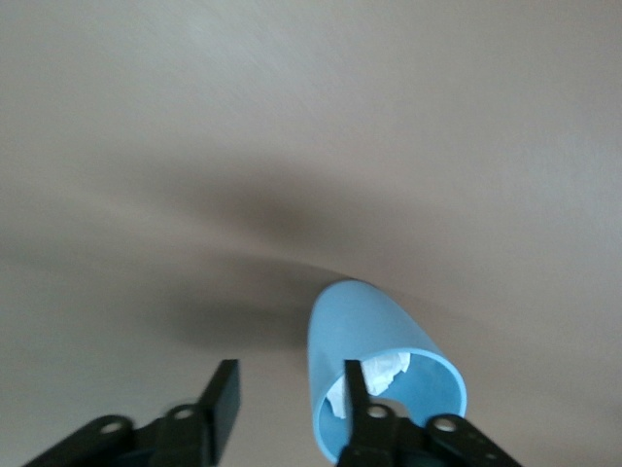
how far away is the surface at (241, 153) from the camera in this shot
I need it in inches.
approx. 9.6 inches
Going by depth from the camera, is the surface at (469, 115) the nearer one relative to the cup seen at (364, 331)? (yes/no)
no
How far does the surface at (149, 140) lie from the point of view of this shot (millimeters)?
approx. 235 millimeters
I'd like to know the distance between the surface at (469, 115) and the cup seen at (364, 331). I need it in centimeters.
approx. 16.0 centimeters
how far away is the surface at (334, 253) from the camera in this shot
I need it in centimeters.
approx. 27.2 centimeters
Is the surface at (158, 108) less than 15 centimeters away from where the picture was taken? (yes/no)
no
